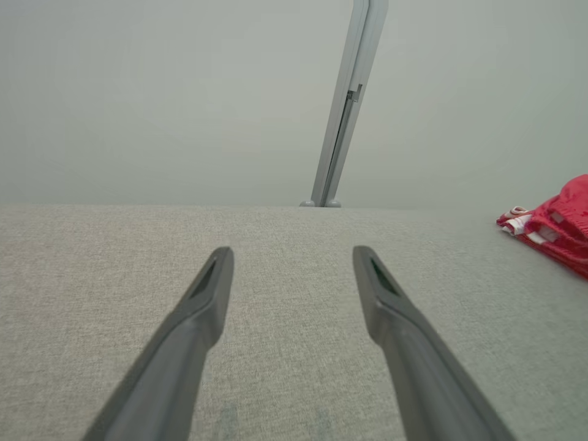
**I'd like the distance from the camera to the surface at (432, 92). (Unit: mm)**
674

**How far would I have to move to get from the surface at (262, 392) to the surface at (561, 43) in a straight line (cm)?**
98.7

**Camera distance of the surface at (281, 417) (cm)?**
14.8

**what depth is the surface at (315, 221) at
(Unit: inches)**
14.1

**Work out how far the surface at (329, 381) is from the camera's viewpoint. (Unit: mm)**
168

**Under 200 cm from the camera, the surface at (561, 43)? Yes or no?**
Yes

